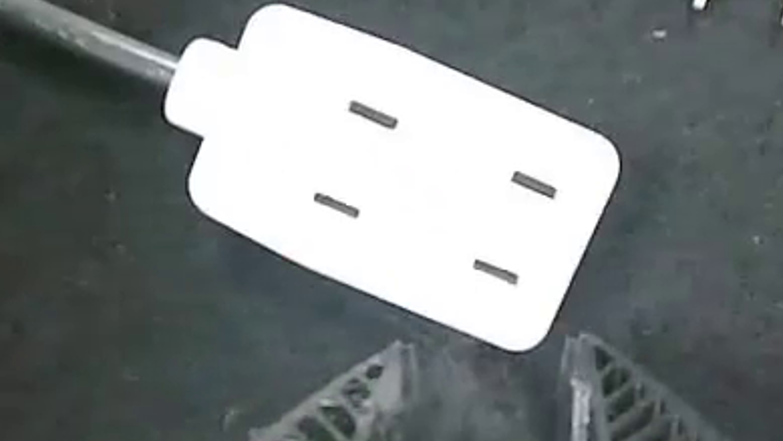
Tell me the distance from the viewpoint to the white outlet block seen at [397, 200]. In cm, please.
12.0 centimetres.
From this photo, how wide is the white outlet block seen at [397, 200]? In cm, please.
3.2 centimetres.
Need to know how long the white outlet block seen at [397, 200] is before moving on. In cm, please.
5.9 centimetres.
